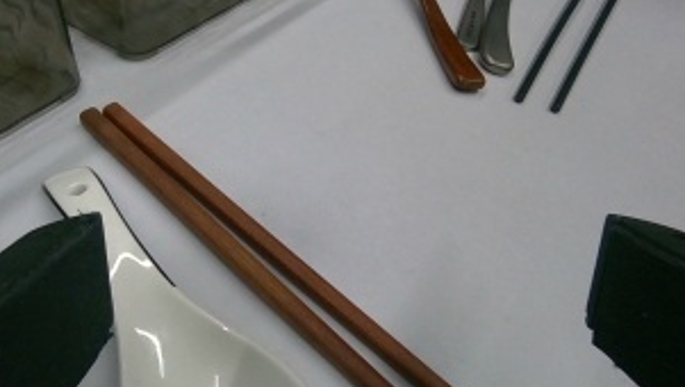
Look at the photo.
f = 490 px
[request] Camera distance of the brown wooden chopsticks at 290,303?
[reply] 0.148 meters or so.
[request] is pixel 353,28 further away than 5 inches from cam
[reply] yes
